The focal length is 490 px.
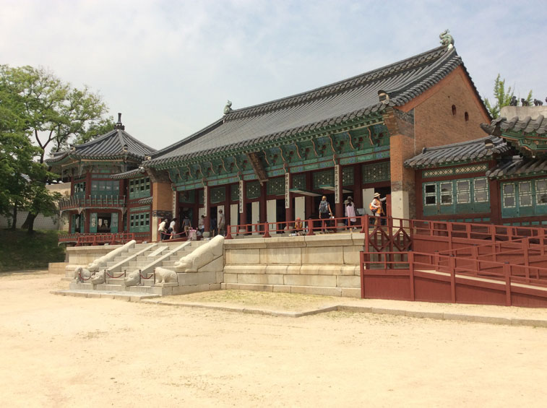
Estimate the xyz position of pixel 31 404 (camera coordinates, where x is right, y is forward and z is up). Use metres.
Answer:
(-3.00, 6.02, -2.49)

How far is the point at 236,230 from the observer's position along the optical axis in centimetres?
2797

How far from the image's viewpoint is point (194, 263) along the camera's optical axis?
18281 millimetres

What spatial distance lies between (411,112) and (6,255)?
31.3m

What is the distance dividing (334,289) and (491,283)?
193 inches

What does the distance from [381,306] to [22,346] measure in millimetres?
8523

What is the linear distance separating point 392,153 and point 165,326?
1187 centimetres

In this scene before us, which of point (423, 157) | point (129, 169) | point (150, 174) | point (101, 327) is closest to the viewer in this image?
point (101, 327)

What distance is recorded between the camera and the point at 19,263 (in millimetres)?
35781

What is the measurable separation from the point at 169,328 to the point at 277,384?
529 centimetres

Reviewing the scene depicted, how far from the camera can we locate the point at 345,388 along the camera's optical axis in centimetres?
636

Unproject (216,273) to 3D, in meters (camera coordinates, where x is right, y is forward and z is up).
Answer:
(-2.27, 19.33, -2.76)

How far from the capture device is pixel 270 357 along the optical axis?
819 centimetres

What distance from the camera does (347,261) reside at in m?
16.0

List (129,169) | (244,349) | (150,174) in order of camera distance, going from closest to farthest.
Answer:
1. (244,349)
2. (150,174)
3. (129,169)

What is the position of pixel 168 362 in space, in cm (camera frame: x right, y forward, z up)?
(-175, 805, -262)

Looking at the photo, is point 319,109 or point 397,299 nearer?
point 397,299

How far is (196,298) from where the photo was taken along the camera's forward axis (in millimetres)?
16438

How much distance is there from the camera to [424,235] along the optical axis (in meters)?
17.7

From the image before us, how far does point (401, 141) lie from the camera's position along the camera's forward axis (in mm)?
19312

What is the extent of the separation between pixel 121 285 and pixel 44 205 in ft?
68.8

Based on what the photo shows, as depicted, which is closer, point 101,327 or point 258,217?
point 101,327

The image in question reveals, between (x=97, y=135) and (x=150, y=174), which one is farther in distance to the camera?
(x=97, y=135)
